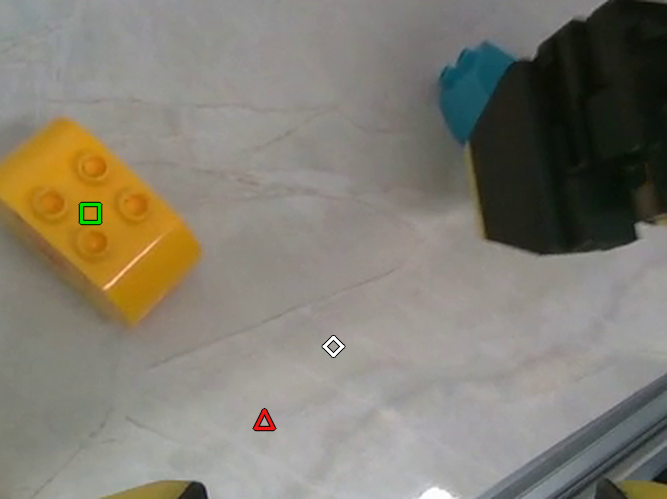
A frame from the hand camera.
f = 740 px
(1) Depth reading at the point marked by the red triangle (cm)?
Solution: 25.8 centimeters
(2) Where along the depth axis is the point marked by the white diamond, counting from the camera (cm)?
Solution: 27.2 centimeters
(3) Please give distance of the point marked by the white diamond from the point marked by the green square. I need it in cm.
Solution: 10.0 centimeters
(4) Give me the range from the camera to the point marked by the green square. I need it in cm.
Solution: 21.7 centimeters
